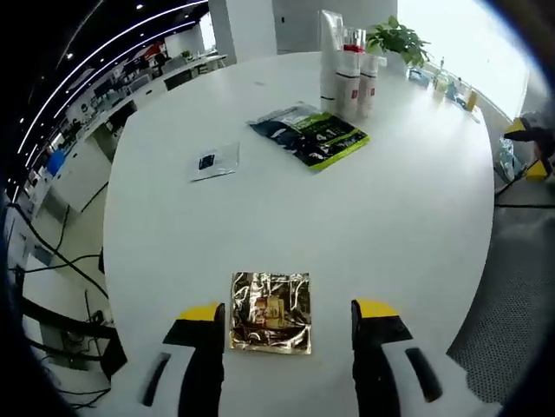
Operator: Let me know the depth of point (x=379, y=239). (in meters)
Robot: Close to 0.150 meters.
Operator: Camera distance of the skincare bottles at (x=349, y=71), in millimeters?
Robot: 180 millimeters from the camera.
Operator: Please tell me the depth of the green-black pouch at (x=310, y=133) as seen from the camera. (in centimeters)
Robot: Somewhere near 23.1 centimeters.
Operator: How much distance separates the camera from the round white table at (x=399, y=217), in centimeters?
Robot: The depth is 16.0 centimeters.
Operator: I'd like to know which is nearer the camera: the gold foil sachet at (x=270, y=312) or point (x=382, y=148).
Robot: The gold foil sachet at (x=270, y=312) is nearer the lens.
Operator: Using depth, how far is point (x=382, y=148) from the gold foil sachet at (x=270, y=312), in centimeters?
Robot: Close to 24.0 centimeters.
